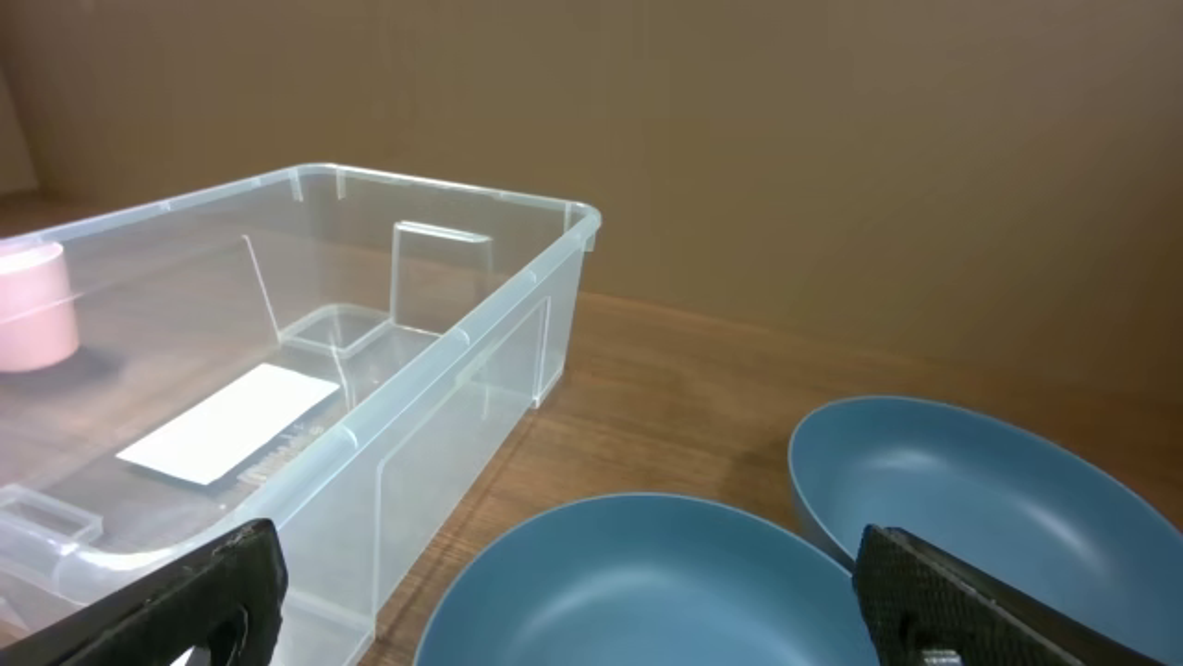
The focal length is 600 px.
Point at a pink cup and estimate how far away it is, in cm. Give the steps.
Location: (39, 326)
Edges: (39, 245), (39, 367)
Size in pixels = 367 − 245 = 122 px
Physical size ≈ 6.7 cm
Distance = focal length × physical size ÷ size in pixels = 600 × 6.7 ÷ 122 = 33.0 cm
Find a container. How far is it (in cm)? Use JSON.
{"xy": [359, 280], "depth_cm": 55.4}
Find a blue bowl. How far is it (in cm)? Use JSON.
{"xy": [917, 465], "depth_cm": 40.6}
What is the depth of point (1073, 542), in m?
0.352
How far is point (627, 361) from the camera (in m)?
0.527
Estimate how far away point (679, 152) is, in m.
0.566
